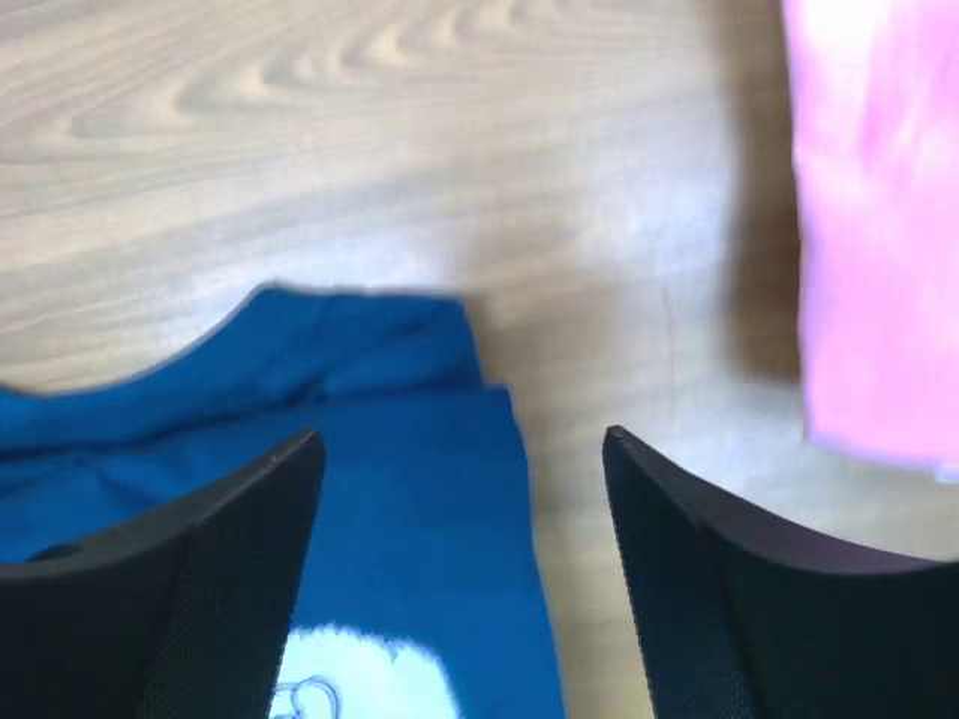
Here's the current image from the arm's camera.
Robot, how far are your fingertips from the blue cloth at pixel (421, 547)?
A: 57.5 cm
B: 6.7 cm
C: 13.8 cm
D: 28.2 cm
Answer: B
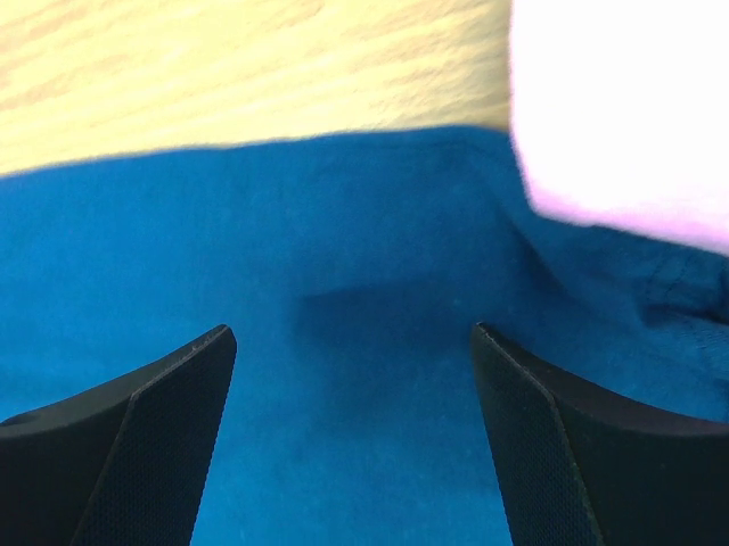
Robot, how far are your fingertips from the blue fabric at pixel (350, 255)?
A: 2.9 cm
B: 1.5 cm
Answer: A
